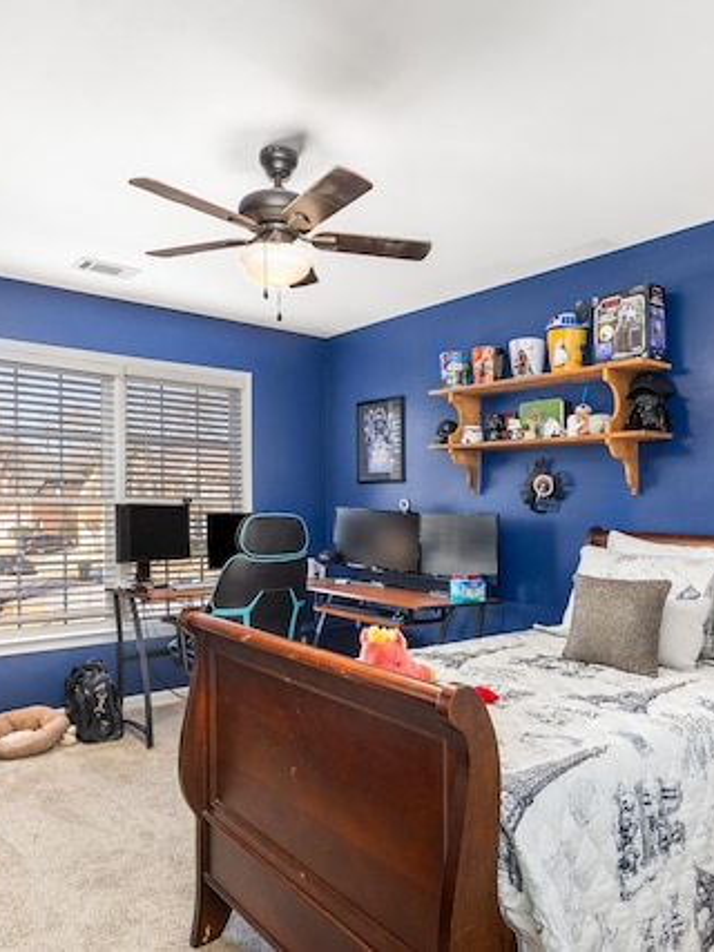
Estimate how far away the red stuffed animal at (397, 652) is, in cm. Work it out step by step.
Endpoints: (358, 652), (435, 675)
Physical size ≈ 22.2 cm
Size in pixels = √((435 - 358)² + (675 - 652)²) = 80 px
Focal length ≈ 720 px
Distance = focal length · physical size / size in pixels = 720 · 22.2 / 80 = 199.8 cm
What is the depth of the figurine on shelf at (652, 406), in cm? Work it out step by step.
Endpoints: (649, 373), (650, 431)
Physical size ≈ 27.0 cm
Size in pixels = √((650 - 649)² + (431 - 373)²) = 58 px
Distance = focal length · physical size / size in pixels = 720 · 27.0 / 58 = 335.2 cm
